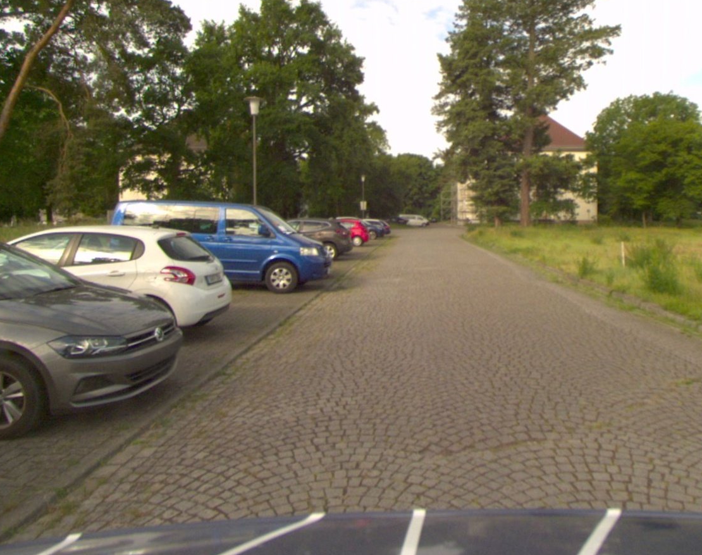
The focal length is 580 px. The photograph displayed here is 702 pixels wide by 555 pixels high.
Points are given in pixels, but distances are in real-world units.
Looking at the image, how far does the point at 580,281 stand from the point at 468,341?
738 cm

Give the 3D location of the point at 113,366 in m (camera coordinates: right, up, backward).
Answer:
(-1.76, -0.66, -4.75)

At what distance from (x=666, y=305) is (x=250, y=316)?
7.25m

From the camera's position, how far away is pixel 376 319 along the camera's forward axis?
9.62 metres

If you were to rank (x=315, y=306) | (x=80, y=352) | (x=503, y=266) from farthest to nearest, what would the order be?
(x=503, y=266) → (x=315, y=306) → (x=80, y=352)

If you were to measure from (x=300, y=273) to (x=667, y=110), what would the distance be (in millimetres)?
67598

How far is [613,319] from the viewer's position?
9.06m

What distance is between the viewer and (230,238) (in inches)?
519

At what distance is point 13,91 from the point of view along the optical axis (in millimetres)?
35785

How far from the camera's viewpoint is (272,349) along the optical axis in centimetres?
816

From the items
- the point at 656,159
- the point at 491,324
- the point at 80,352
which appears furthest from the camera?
the point at 656,159

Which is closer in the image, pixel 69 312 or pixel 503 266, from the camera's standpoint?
pixel 69 312

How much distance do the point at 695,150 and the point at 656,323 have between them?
48.4 meters

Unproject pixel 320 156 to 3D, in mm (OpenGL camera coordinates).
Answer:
(-2830, 13105, -62281)

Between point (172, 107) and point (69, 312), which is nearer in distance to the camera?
point (69, 312)

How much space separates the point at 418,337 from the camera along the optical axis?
8.08 metres

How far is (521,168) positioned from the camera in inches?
1883

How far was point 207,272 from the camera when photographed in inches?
319

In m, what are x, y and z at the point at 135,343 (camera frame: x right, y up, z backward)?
(-1.74, -0.53, -5.12)

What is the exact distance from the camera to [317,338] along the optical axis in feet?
28.1

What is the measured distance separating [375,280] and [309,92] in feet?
153

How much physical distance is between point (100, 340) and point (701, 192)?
53180 mm

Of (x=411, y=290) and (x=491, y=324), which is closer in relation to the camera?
(x=491, y=324)
